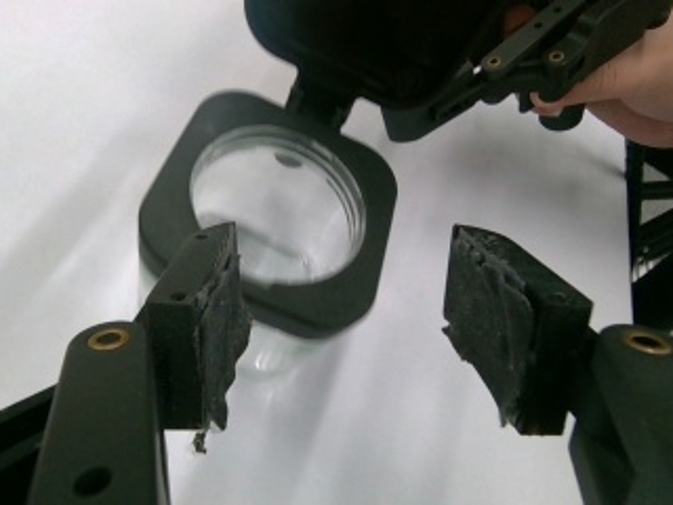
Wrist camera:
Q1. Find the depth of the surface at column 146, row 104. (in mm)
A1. 237

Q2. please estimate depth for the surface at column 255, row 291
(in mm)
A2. 125

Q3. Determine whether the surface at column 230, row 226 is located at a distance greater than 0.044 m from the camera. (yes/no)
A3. Yes

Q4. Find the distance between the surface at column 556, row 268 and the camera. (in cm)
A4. 29.8

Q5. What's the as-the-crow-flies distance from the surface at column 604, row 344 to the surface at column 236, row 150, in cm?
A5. 11.9

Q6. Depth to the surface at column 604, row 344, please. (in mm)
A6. 72

